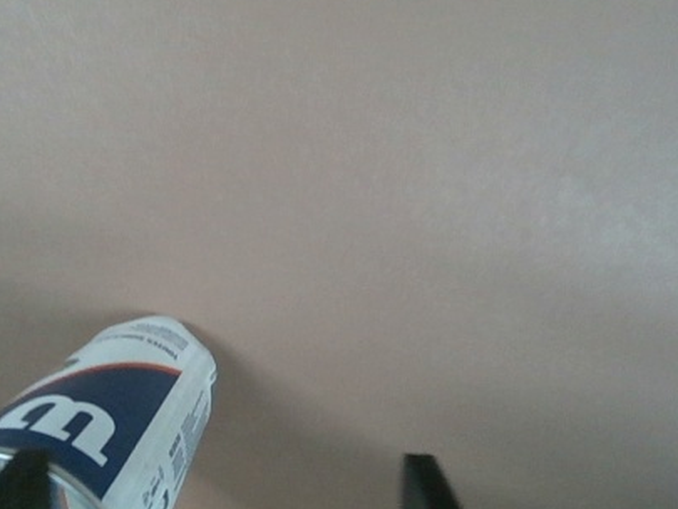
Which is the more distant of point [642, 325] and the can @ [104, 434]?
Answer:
Point [642, 325] sits farther back.
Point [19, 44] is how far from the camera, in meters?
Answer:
Around 0.346 m.
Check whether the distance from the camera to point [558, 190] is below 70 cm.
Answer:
yes
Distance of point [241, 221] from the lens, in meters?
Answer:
Depth: 0.366 m.
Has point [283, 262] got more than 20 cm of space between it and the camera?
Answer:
yes
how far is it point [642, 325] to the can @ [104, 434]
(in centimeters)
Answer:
Close to 31.4 cm.
